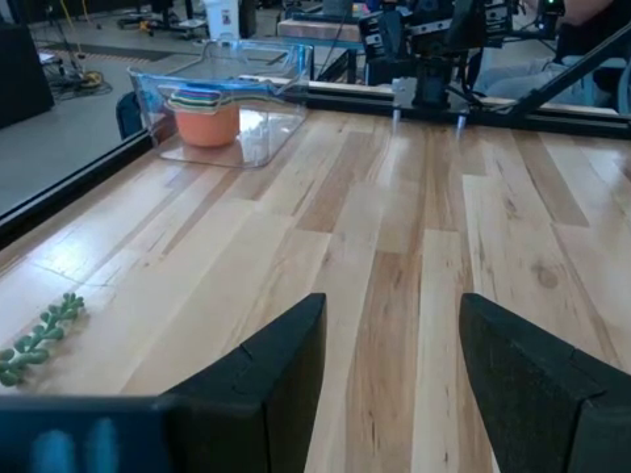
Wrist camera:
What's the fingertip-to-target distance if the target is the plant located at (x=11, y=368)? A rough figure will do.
0.27 metres, roughly.
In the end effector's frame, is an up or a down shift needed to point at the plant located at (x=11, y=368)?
It's down.
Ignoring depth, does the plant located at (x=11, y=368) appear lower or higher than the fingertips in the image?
In the image, the plant located at (x=11, y=368) appears lower than the fingertips.
